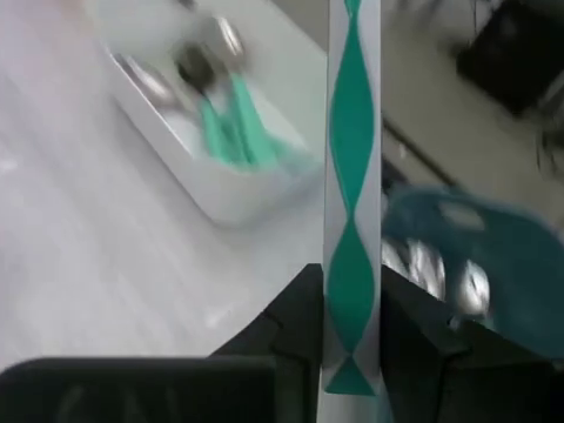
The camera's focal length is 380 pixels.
### The teal bin near (517, 282) closer than the green-and-silver spoon handle near (351, 176)?
No.

### Give me the depth of the spot at pixel (107, 223).
Looks like 10.7 inches.

### Which of the spot at pixel (329, 239) and the spot at pixel (58, 158) is at the front, depth-wise?
The spot at pixel (329, 239), I think.

### Say which is more distant from the camera: the spot at pixel (188, 222) or the spot at pixel (429, 355).
I'd go with the spot at pixel (188, 222).

### The spot at pixel (128, 95) is how far from the camera?
11.6 inches or so.

### Give me the depth of the spot at pixel (484, 229).
It's about 10.9 inches away.

### What is the direct line distance between the spot at pixel (484, 229) and the spot at pixel (188, 222)?
Around 8.7 inches, point to point.

